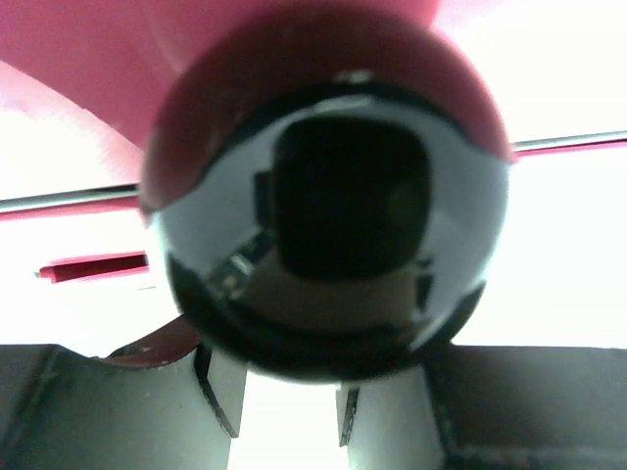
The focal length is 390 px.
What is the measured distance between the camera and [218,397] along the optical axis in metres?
0.093

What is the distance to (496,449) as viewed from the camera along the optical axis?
2.9 centimetres

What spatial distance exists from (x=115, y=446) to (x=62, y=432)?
0.044ft

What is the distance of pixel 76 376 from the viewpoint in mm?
43

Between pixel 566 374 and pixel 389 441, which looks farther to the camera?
pixel 389 441

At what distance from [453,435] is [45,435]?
4.0 centimetres

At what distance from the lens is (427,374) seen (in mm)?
41

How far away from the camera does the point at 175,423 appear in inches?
2.58

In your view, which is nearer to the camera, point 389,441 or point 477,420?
point 477,420

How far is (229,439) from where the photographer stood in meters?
0.107

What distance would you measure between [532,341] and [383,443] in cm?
16.1

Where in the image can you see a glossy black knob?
[328,215]

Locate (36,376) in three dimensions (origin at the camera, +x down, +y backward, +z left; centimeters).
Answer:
(1.3, -3.7, 2.6)

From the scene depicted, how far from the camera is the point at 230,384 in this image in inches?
4.22

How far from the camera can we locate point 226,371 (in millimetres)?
103

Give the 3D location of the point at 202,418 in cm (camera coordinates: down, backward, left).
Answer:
(3.8, -8.0, 2.2)

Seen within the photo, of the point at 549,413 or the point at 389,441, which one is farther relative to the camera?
the point at 389,441
